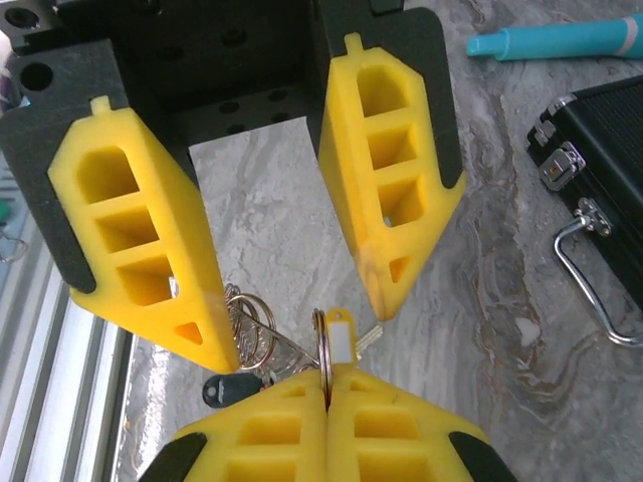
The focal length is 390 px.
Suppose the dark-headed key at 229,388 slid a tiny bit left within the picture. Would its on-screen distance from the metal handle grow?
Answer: yes
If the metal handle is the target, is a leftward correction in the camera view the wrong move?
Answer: yes
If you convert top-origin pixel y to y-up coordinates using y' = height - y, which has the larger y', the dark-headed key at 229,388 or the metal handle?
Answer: the metal handle
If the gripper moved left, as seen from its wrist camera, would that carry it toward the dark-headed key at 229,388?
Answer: yes
